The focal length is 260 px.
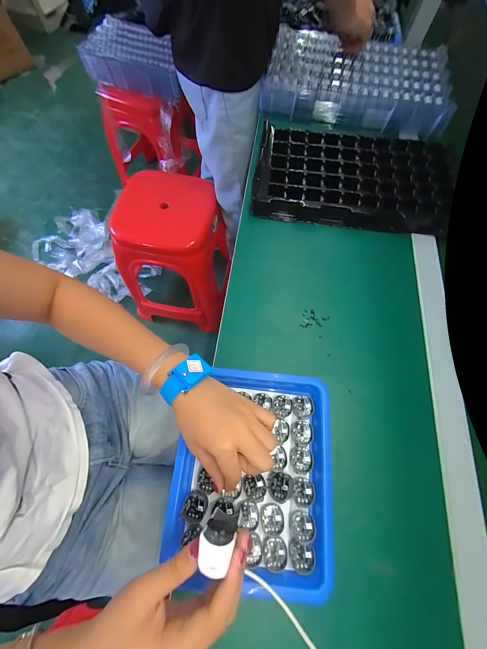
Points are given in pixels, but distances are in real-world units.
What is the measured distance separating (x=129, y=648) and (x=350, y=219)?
551mm

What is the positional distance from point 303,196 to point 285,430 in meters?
0.38

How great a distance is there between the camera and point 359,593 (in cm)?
27.4

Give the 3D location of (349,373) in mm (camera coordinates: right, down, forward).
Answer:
(145, 67, 361)

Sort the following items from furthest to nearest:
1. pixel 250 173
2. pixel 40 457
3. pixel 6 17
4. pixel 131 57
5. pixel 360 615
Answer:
pixel 6 17
pixel 131 57
pixel 250 173
pixel 40 457
pixel 360 615

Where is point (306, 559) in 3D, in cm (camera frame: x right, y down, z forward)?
(6.5, 24.5, 27.5)

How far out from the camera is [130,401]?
0.44 metres

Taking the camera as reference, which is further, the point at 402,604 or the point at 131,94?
the point at 131,94

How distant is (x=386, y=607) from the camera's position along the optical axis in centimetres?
27.1

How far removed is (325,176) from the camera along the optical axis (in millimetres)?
469

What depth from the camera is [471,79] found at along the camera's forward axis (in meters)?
0.46

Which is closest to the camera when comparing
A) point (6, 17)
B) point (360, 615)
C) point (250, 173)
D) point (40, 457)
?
point (360, 615)

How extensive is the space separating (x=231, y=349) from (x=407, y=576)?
0.32m

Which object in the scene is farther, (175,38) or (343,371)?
(175,38)

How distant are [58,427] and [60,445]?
0.02m

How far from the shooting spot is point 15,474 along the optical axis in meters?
0.26

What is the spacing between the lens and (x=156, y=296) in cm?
115.7

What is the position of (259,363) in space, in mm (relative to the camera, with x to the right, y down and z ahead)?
(23, 56, 380)

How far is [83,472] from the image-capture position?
0.34 meters

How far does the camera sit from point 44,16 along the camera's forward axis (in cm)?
154.4

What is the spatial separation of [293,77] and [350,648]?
2.777ft

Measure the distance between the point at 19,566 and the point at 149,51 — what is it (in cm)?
128.7

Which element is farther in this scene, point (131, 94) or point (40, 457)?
point (131, 94)
